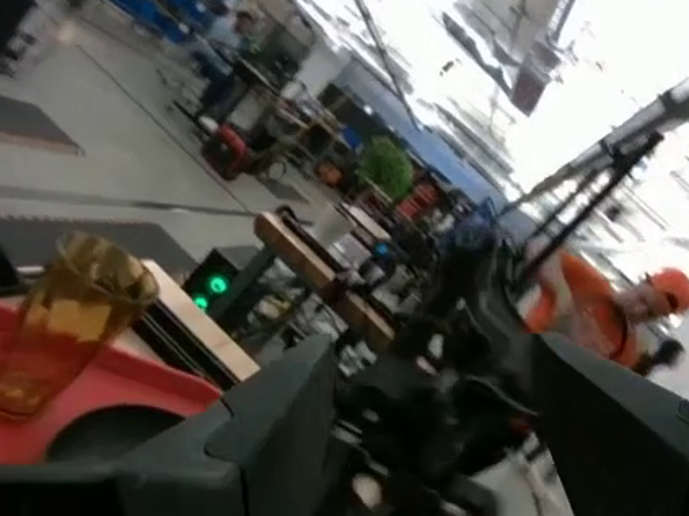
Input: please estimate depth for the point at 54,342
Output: Estimated at 45.1cm.
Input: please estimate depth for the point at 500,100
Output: Estimated at 531.5cm.
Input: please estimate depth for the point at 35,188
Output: Estimated at 284.9cm.
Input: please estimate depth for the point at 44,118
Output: Estimated at 367.8cm.
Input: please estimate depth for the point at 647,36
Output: Estimated at 323.1cm.
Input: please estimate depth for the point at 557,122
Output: Estimated at 503.7cm.
